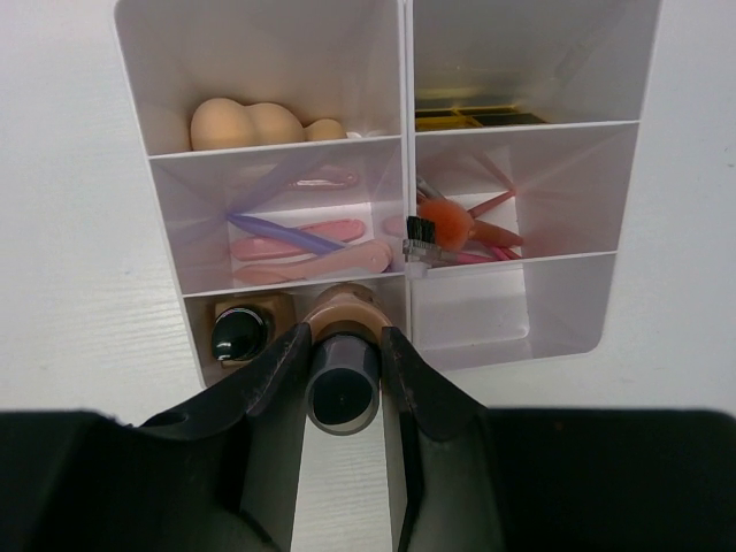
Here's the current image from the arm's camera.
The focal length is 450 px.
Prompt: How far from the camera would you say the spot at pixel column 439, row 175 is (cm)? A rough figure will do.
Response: 23

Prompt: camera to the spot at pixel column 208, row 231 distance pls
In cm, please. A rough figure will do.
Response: 22

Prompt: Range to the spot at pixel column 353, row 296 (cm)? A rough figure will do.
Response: 15

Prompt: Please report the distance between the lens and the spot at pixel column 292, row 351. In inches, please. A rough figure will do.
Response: 5

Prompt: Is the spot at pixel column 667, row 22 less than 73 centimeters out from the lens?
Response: Yes

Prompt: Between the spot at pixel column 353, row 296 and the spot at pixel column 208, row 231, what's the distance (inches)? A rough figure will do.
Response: 4

